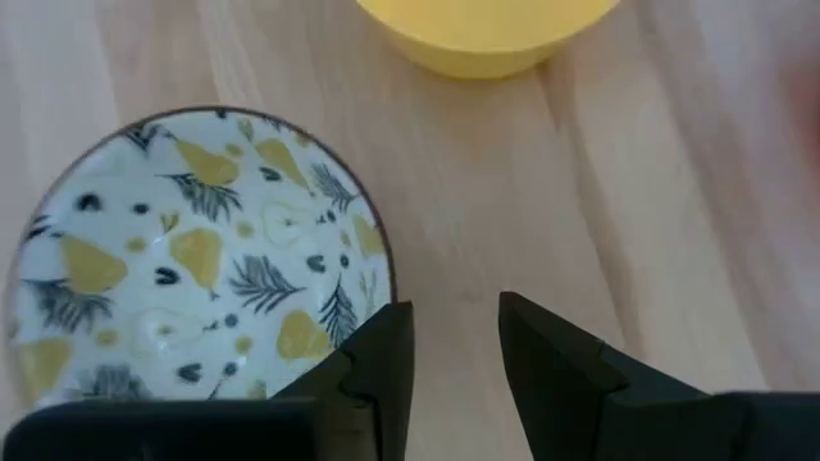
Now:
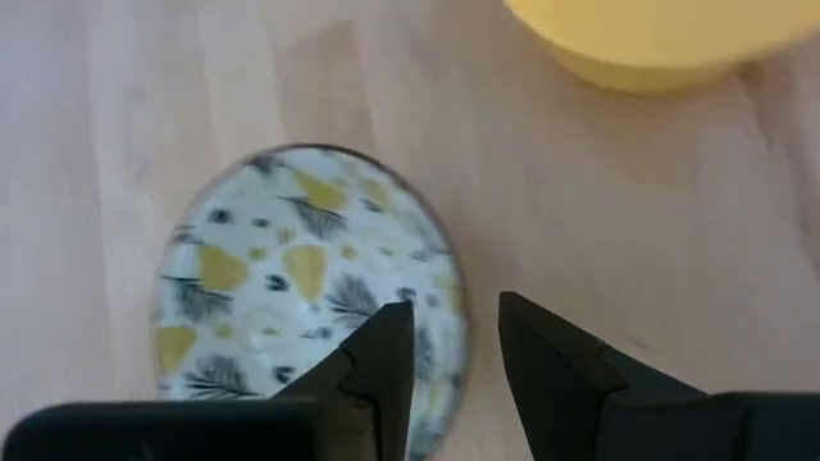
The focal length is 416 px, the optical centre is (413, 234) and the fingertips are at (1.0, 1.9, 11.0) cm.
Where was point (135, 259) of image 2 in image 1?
out of view
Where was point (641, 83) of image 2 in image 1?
[465, 70]
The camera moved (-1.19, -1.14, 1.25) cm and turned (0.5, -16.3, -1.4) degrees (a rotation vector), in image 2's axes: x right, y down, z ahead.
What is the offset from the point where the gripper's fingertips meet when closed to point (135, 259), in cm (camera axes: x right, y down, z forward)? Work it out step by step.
In image 1: out of view, so can't triangulate
Depth ≈ 23.9 cm
Right of the camera ≈ -16.2 cm
Down from the camera ≈ 1.4 cm
Offset = (right, down, depth) - fingertips = (-16.2, 1.4, 23.9) - (1.0, 1.9, 11.0) = (-17.2, -0.5, 12.9) cm
Between the fingers? no
